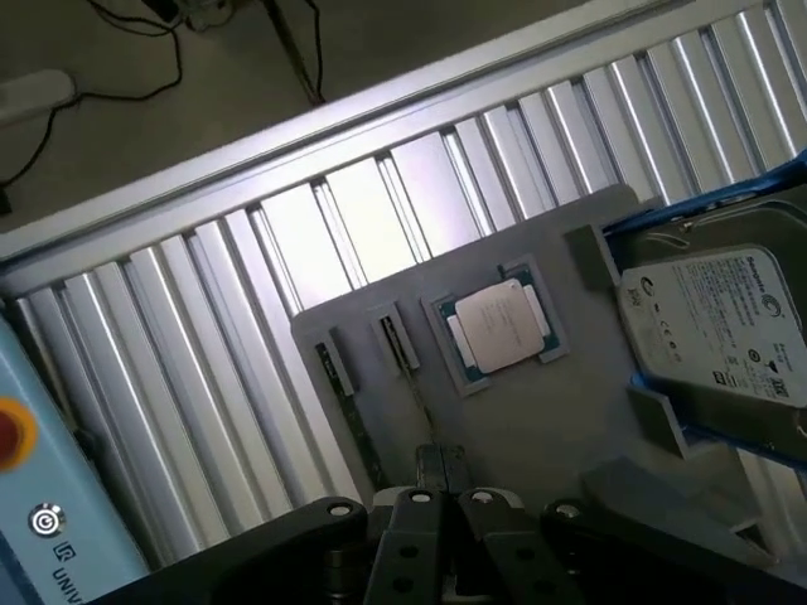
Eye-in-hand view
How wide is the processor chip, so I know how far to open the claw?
About 0.038m
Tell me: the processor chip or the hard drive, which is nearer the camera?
The hard drive
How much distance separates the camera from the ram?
About 0.252m
